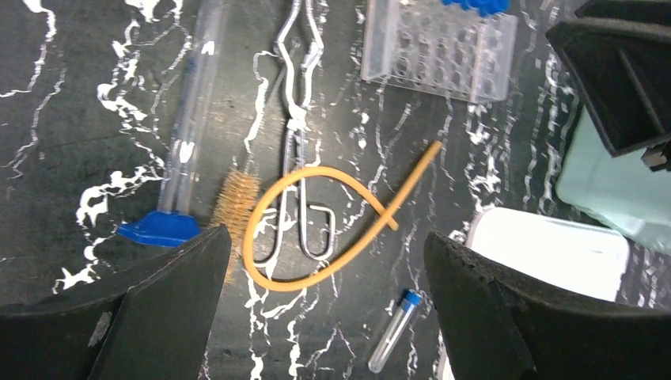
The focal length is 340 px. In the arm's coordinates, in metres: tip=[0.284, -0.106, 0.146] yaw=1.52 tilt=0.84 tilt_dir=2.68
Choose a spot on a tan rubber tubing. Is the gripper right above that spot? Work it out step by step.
Tan rubber tubing: pixel (280, 285)
Where the gripper would land: (263, 200)
Offset right in the picture ≈ 0.016 m
Offset up in the picture ≈ -0.072 m
Picture right, in the arm's axes = (cos(yaw), sin(yaw)) = (cos(1.52), sin(1.52)) = (0.051, 0.999)
Picture up, in the arm's axes = (-sin(yaw), cos(yaw)) = (-0.999, 0.051)
Move = offset right × picture right + offset up × picture up = 0.016 × (0.051, 0.999) + (-0.072) × (-0.999, 0.051) = (0.073, 0.012) m
Goal = tip + move = (0.284, -0.106) + (0.073, 0.012) = (0.357, -0.094) m
Length of the move = √(0.073² + 0.012²) = 0.074 m
Lined up (within 0.02 m)? 0.074 ≥ 0.02, so no
